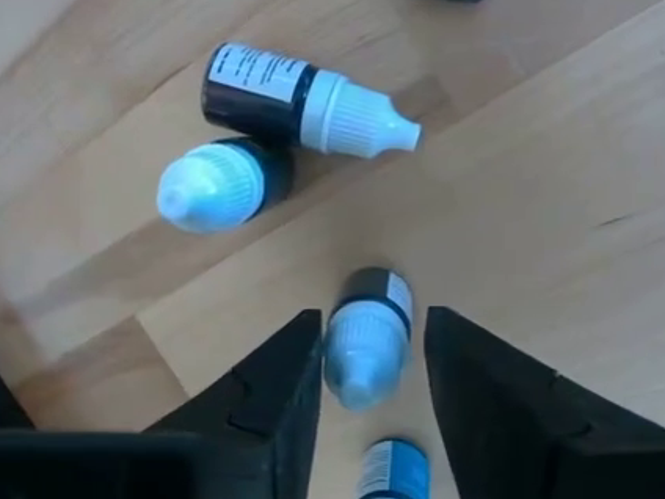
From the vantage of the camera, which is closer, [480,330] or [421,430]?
[480,330]

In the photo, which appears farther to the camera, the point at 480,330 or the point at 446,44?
the point at 446,44

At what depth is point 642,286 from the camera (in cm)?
12.1

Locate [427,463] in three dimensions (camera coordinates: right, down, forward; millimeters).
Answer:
(26, 59, 141)

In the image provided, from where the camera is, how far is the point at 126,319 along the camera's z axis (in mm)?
147

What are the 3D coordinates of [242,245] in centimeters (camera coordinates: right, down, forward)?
(-2.4, -0.1, 13.5)

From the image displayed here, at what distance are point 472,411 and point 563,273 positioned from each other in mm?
58

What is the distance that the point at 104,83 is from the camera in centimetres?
13.0

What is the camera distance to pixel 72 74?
13.1 centimetres

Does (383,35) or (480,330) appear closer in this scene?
(480,330)

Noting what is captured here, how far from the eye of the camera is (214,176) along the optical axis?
0.093 meters

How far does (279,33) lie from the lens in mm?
120

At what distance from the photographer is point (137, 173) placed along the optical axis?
13.5cm

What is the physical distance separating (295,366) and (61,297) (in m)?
0.105

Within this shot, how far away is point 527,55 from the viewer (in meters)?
0.113

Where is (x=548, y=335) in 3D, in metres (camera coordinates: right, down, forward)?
(0.053, 0.021, 0.128)

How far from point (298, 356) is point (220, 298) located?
0.066 metres

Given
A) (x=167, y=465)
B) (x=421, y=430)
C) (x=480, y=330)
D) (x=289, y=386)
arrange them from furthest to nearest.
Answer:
(x=421, y=430) → (x=480, y=330) → (x=289, y=386) → (x=167, y=465)

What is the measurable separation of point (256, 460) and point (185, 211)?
0.052 metres

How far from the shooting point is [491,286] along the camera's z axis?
0.416ft

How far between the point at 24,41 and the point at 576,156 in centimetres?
14.3

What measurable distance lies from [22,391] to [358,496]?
0.368 feet

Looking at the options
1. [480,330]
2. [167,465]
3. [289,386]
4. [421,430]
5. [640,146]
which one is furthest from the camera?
[421,430]
